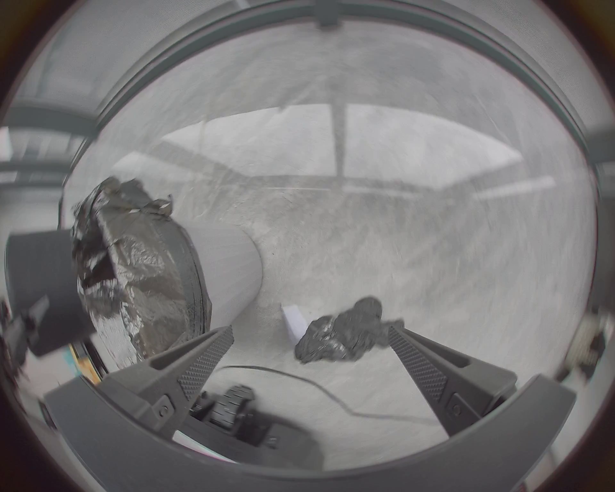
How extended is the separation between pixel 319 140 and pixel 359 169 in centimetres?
9.0

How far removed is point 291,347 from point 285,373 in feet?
0.277

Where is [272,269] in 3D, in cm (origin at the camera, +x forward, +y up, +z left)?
(30.9, -4.3, 6.5)

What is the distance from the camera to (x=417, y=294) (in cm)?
26.2

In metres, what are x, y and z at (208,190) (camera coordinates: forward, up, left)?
(0.318, 0.121, 0.213)

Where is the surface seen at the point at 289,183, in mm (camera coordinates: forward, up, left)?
(285, 113, 31)

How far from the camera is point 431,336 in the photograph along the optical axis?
0.261 meters

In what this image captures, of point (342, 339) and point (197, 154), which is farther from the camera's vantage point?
point (197, 154)

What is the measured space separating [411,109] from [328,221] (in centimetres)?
27.6

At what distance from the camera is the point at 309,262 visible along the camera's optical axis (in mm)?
295

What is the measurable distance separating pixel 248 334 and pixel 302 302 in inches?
6.21

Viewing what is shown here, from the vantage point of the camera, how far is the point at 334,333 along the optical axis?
23.6 cm

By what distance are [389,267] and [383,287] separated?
0.123 feet

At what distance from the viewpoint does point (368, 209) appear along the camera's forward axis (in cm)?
26.5

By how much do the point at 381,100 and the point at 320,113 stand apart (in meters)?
0.122

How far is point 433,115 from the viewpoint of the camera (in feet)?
0.710

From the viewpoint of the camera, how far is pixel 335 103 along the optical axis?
0.249 metres

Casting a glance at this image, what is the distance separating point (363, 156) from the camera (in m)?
0.255

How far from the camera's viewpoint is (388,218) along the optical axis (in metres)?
0.261

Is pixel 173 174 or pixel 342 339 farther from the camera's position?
pixel 173 174
